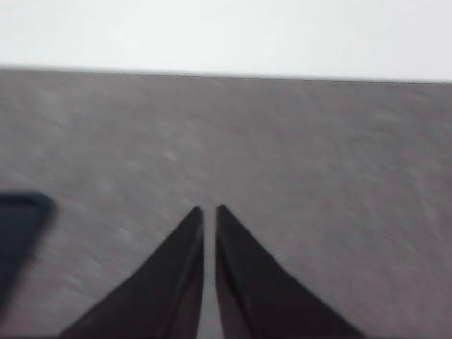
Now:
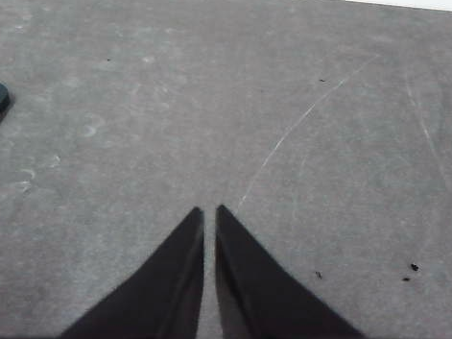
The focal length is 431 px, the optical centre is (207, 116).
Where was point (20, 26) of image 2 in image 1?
[59, 132]
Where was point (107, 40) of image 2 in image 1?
[135, 140]
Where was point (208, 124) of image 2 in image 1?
hidden
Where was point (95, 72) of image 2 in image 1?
[126, 174]
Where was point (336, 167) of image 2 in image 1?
[347, 260]
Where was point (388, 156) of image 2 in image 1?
[395, 244]
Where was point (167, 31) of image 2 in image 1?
[187, 126]
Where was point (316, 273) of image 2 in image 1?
out of view
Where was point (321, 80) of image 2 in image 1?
[330, 167]
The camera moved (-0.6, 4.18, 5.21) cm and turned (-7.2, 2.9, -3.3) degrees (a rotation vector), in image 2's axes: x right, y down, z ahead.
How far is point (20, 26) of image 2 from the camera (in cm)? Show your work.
In image 1: (59, 132)
Lens distortion: small
Without the rotation = (59, 132) rotated by (7.2, -2.9, 3.3) degrees = (34, 68)
Parallax in y = 68 - 26 = 42 px
Pixels from centre = 68 - 116 = -48 px
Depth = (focal length · move down - pixels from centre · move ahead) / parallax = (431 · 4.18 - (-48) · 5.21) / 42 = (1801.58 - (-250.08)) / 42 = 2051.66 / 42 = 48.8 cm
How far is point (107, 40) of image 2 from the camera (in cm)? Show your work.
In image 1: (135, 140)
Lens distortion: small
Without the rotation = (135, 140) rotated by (7.2, -2.9, 3.3) degrees = (113, 81)
Parallax in y = 81 - 40 = 41 px
Pixels from centre = 81 - 116 = -35 px
Depth = (focal length · move down - pixels from centre · move ahead) / parallax = (431 · 4.18 - (-35) · 5.21) / 41 = (1801.58 - (-182.35)) / 41 = 1983.93 / 41 = 48.4 cm
